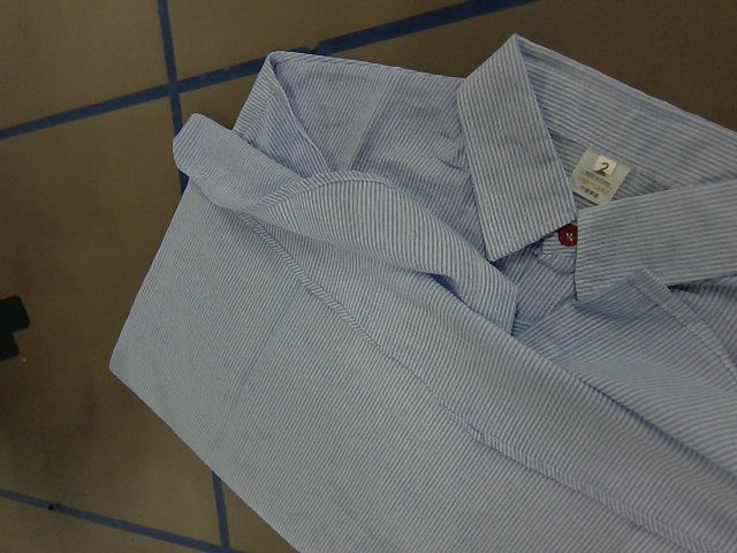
I'd like the distance from the camera to pixel (703, 205).
Answer:
Maybe 0.278 m.
Which is nearer to the camera, would you say: pixel (54, 480) or pixel (229, 409)?
Answer:
That would be pixel (229, 409).
how far away is pixel (197, 152) from the camera in this shot
Answer:
0.404 m or so.
